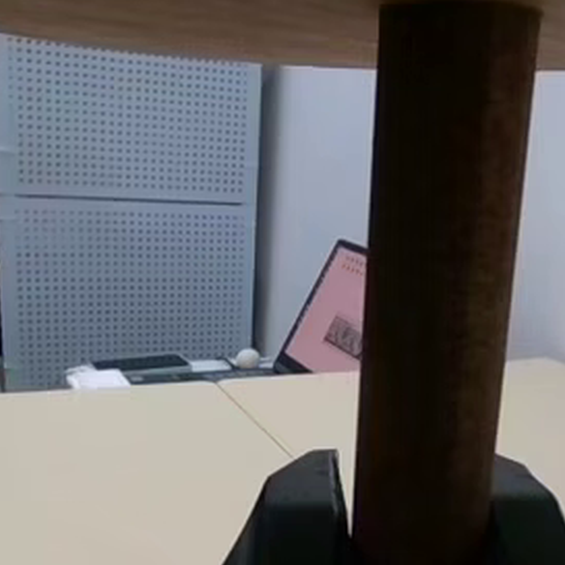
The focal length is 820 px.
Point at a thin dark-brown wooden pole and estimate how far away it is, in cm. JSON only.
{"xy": [452, 58], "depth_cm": 6.6}
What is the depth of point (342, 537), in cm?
7.5
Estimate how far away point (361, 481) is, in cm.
7.4
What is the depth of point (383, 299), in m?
0.070
